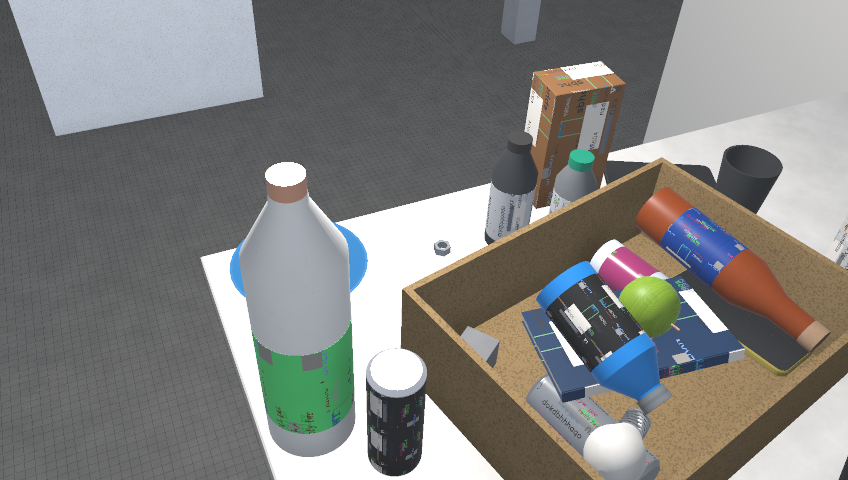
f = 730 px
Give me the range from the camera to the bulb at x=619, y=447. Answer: approximately 62.1 cm
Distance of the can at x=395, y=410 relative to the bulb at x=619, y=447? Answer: approximately 19.3 cm
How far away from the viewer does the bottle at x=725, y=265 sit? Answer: approximately 79.2 cm
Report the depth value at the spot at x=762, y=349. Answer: approximately 76.5 cm
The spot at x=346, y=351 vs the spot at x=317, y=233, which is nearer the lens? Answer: the spot at x=317, y=233
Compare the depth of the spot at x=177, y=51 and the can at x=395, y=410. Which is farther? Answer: the spot at x=177, y=51
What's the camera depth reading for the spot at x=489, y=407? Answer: approximately 67.2 cm
